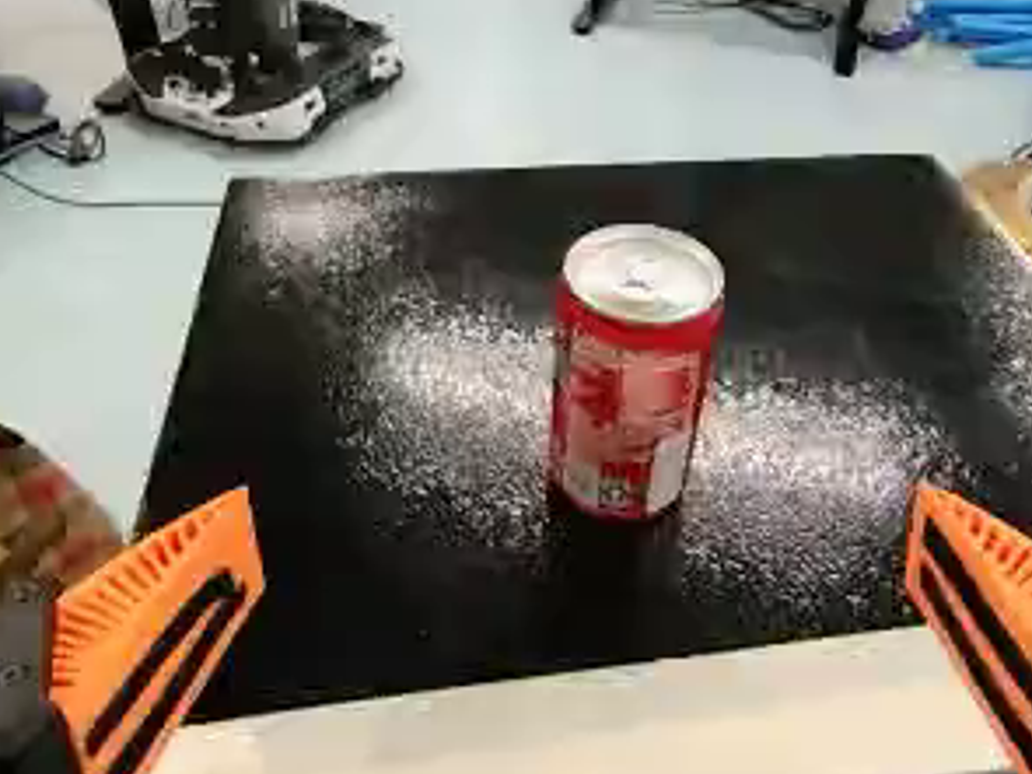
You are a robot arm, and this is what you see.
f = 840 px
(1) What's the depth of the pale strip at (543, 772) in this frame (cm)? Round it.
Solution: The camera is 26 cm from the pale strip at (543, 772).
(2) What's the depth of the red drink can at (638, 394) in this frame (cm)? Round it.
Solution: The camera is 29 cm from the red drink can at (638, 394).
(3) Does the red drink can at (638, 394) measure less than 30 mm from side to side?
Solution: No
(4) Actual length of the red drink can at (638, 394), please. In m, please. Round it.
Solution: About 0.12 m.
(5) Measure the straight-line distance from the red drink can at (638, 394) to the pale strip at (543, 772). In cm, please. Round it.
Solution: Straight line: 12 cm.
